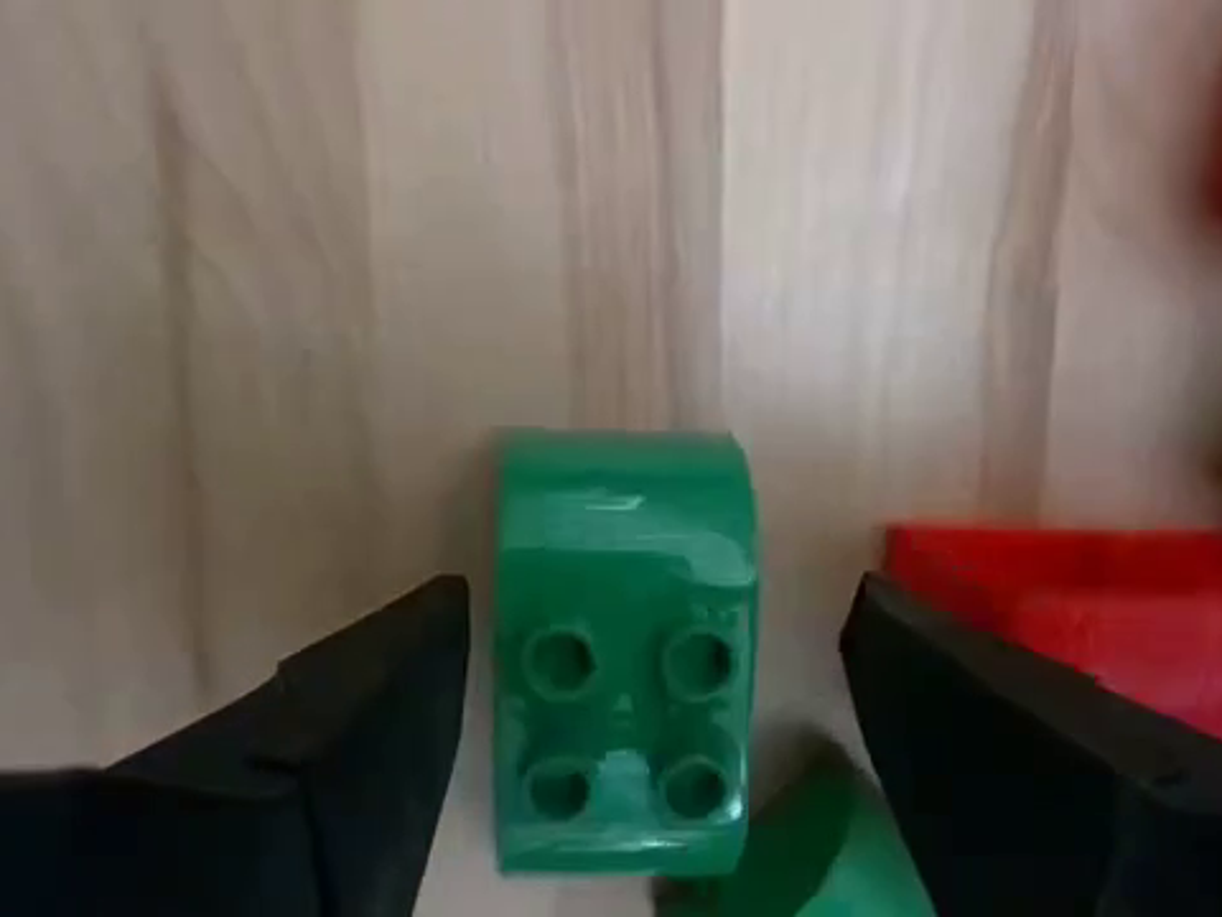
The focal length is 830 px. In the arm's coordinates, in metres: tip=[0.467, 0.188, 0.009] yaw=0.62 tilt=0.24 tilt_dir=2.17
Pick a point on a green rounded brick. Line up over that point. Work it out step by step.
Green rounded brick: at (625, 648)
Where the gripper would land: (666, 602)
Offset right in the picture ≈ -0.006 m
Offset up in the picture ≈ -0.001 m
Picture right, in the arm's axes = (cos(yaw), sin(yaw)) = (cos(0.62), sin(0.62)) = (0.814, 0.581)
Picture up, in the arm's axes = (-sin(yaw), cos(yaw)) = (-0.581, 0.814)
Move = offset right * picture right + offset up * picture up = -0.006 * (0.814, 0.581) + (-0.001) * (-0.581, 0.814) = (-0.004, -0.004) m
Target = tip + move = (0.467, 0.188) + (-0.004, -0.004) = (0.463, 0.184) m
Length of the move = sqrt((-0.004)^2 + (-0.004)^2) = 0.006 m
Lined up already (within 0.02 m)? 0.006 < 0.02, so yes
